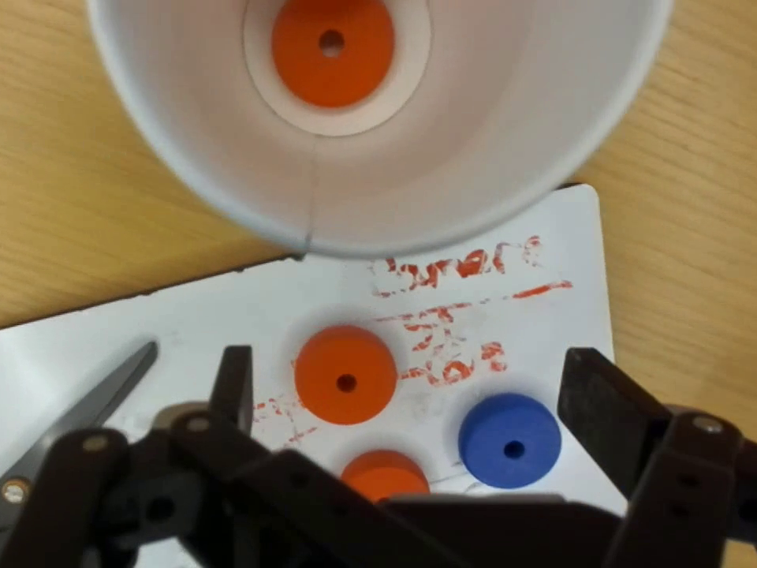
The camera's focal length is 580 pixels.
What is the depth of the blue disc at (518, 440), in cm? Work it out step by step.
Actual span ≈ 3.9 cm
Edges: (458, 440), (561, 440)
Apparent span = 561 - 458 = 103 px
Distance = focal length · actual span / apparent span = 580 · 3.9 / 103 = 22.0 cm
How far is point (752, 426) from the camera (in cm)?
23.6
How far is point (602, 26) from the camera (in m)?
0.10
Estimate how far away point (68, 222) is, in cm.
20.9
